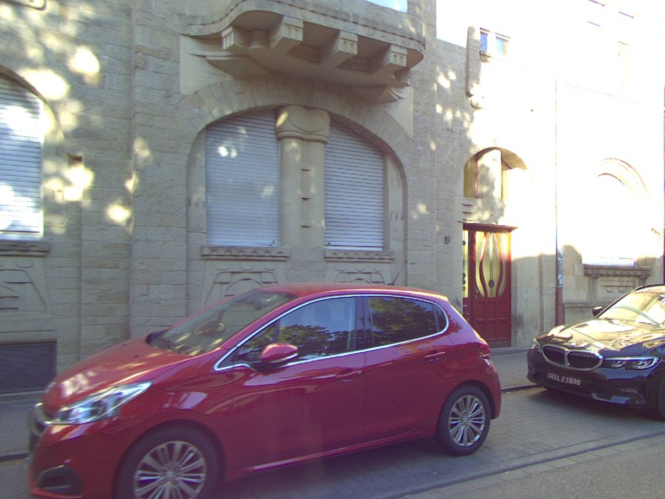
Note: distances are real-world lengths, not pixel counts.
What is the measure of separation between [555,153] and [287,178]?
595 centimetres

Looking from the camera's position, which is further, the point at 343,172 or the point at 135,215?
the point at 343,172

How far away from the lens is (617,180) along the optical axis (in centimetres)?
1177

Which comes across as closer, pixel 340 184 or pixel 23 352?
pixel 23 352

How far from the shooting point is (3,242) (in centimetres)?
622

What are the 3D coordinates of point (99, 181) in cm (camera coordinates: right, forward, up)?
(-284, 663, 79)

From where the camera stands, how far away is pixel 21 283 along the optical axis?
6.33 metres

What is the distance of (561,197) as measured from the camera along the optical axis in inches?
414

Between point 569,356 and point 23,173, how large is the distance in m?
6.88

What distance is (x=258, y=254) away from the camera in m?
7.30

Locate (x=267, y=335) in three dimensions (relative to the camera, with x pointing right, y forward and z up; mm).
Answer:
(-457, 3754, -595)

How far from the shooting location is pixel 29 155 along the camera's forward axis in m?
6.55

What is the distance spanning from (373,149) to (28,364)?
5.57 m

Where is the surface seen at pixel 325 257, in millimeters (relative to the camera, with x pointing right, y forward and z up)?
(-89, 7798, -117)

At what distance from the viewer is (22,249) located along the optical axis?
248 inches

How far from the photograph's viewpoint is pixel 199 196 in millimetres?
7039

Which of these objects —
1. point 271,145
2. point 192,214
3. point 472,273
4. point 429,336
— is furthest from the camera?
point 472,273

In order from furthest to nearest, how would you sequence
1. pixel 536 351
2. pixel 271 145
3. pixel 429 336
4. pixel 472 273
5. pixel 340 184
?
pixel 472 273
pixel 340 184
pixel 271 145
pixel 536 351
pixel 429 336

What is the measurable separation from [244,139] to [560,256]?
680cm

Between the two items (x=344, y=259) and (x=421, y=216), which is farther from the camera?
(x=421, y=216)

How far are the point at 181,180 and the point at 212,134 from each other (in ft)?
2.81

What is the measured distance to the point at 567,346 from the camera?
20.0 ft

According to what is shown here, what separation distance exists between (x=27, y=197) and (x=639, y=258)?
476 inches
